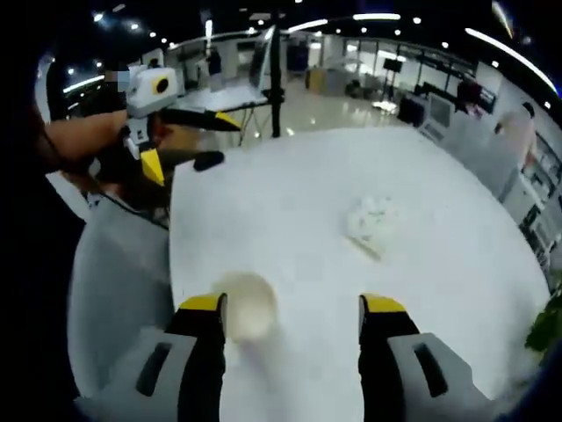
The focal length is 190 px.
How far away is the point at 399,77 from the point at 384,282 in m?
5.798

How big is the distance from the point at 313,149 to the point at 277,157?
0.408 ft

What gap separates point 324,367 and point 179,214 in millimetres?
407

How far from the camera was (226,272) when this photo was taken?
11.25 inches

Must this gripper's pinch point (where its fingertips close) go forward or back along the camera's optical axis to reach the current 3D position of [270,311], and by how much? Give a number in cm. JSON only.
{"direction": "forward", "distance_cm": 2.8}

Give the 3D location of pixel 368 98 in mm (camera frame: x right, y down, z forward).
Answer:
(2269, -3370, 4291)

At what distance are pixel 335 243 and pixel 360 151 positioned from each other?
15.35 inches

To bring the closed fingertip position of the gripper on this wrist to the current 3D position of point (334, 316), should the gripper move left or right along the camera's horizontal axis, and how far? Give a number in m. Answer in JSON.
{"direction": "right", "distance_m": 0.053}

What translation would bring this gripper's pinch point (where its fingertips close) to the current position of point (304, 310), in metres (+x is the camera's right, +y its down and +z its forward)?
(0.009, 0.087, 0.119)

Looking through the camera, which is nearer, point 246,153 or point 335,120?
point 246,153

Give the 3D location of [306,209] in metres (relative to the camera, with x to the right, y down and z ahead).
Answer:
(0.033, -0.009, 0.385)

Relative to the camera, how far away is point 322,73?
3.952 metres

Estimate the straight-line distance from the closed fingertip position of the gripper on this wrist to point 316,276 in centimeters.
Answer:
16.7

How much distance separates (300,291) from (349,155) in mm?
447

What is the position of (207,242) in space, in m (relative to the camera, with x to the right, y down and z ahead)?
(-0.157, 0.054, 0.325)

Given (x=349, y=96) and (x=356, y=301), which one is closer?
(x=356, y=301)

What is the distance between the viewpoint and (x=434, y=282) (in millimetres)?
260

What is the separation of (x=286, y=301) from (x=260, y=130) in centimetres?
289.8

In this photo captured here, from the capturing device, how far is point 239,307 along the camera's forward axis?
162 millimetres

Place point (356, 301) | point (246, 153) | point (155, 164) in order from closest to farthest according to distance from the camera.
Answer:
point (155, 164), point (356, 301), point (246, 153)

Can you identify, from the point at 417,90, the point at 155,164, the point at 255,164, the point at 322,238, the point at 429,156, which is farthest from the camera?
the point at 417,90

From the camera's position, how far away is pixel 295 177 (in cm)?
46.1

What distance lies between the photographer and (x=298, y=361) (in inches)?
7.59

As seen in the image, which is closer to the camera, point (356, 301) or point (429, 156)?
point (356, 301)

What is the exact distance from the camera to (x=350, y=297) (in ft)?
0.848

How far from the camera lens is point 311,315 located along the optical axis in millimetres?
242

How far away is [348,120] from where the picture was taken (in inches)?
122.89
